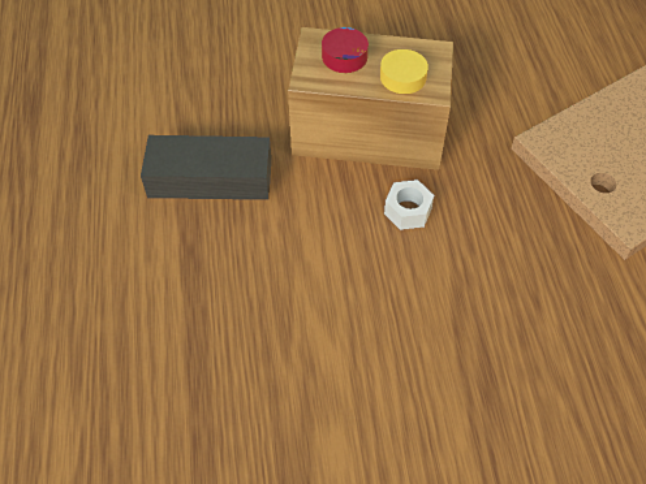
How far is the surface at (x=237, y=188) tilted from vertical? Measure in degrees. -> 0
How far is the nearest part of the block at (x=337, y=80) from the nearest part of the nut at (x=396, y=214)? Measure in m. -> 0.021
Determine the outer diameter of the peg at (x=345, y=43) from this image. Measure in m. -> 0.027
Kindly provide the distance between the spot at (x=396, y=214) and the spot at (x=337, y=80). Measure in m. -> 0.086
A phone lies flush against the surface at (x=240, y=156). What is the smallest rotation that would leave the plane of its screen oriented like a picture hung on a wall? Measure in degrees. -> 90
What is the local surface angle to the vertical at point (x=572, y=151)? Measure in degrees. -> 90
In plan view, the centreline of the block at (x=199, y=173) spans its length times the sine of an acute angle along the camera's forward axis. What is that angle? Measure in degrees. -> 1
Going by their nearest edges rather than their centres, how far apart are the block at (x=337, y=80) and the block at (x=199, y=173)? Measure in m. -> 0.013
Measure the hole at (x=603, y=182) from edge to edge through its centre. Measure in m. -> 0.016
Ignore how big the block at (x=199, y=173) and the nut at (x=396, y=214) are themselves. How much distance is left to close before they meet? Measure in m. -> 0.071
